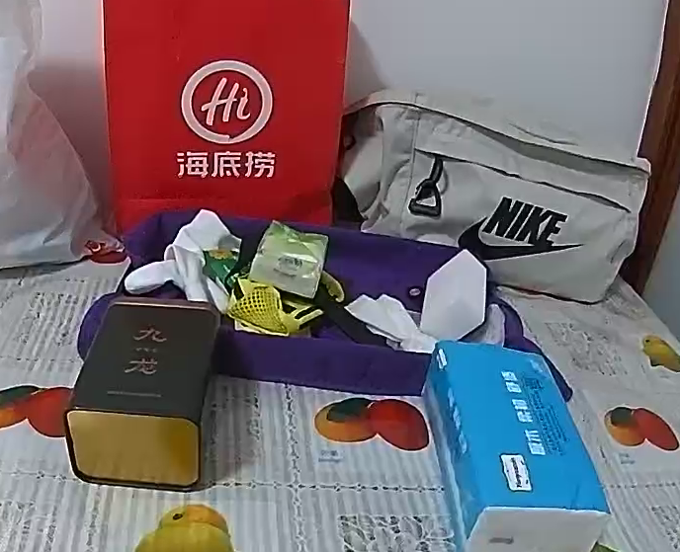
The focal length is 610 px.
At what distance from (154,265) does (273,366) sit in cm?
14.0

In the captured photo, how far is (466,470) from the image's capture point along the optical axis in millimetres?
338

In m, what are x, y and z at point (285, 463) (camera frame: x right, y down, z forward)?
(-0.035, 0.121, 0.377)

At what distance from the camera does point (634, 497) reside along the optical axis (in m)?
0.404

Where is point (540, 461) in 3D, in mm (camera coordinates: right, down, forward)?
(121, 102, 333)

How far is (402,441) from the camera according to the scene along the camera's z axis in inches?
16.40

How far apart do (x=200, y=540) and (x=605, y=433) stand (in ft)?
1.114

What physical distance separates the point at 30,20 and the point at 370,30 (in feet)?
1.248

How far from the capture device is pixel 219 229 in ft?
1.814

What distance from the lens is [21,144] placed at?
1.532ft

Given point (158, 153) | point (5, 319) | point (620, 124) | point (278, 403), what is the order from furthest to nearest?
point (620, 124) > point (158, 153) > point (5, 319) > point (278, 403)

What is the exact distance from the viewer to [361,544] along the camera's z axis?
329mm

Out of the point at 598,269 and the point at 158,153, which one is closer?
the point at 158,153

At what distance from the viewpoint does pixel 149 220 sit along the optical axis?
57.8cm

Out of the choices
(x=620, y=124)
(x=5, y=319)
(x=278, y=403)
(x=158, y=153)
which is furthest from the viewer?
(x=620, y=124)

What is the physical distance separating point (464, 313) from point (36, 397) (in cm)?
33.8

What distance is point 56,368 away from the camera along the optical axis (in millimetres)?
423

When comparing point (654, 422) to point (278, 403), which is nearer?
point (278, 403)

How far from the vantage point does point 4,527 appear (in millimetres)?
291

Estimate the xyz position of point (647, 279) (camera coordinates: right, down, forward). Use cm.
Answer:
(48.4, -2.0, 87.3)

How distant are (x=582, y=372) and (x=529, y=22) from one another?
454 mm

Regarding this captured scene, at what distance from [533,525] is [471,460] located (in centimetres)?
5.2

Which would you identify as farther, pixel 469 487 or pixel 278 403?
pixel 278 403
